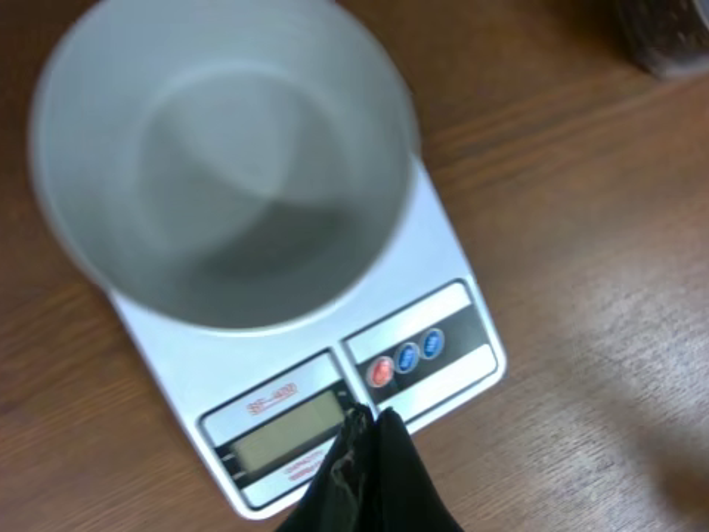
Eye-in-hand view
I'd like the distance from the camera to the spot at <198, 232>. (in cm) 19.9 cm
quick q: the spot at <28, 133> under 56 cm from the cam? yes
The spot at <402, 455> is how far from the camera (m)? 0.073 m
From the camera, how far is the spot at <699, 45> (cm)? 23.1 cm
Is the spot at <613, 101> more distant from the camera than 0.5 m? no
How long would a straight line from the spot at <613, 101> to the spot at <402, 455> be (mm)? 279 mm
